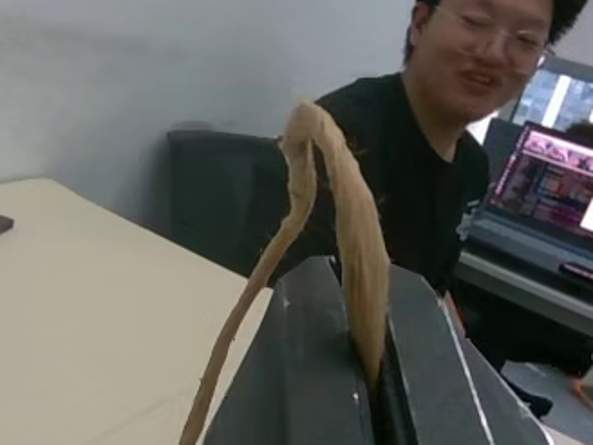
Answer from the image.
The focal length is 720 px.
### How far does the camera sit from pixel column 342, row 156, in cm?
8.3 cm.

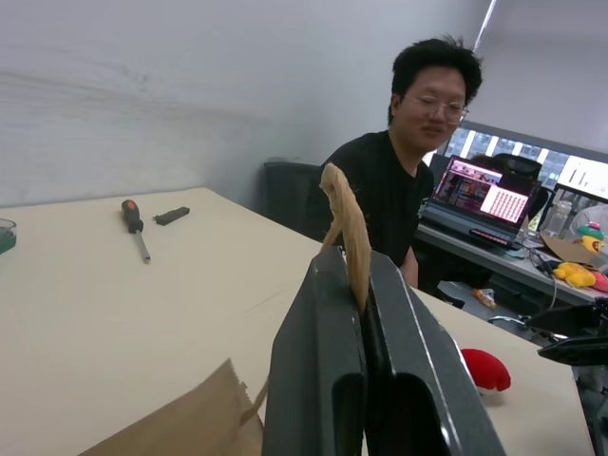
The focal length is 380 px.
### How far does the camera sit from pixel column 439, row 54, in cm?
83.4 cm.

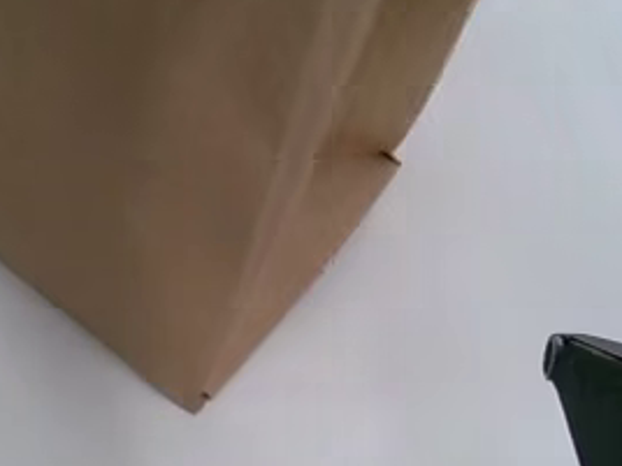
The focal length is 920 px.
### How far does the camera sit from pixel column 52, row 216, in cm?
22.1 cm.

